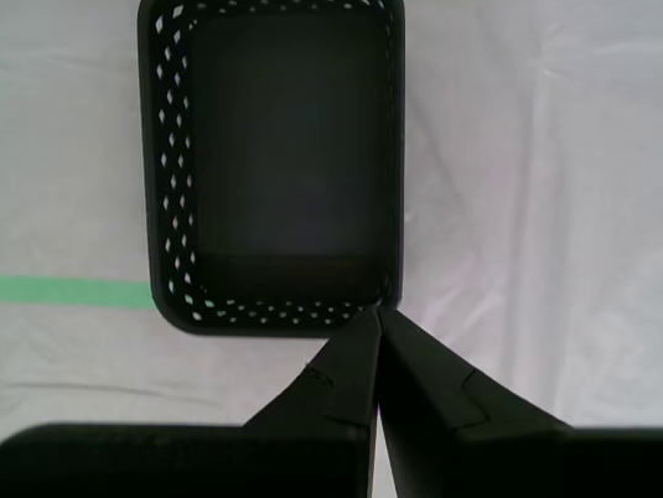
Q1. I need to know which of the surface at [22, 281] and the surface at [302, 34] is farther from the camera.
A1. The surface at [22, 281].

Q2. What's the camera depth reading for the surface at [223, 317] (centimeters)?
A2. 28.2 centimeters.

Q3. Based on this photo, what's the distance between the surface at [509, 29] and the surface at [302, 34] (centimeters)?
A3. 12.3 centimeters.

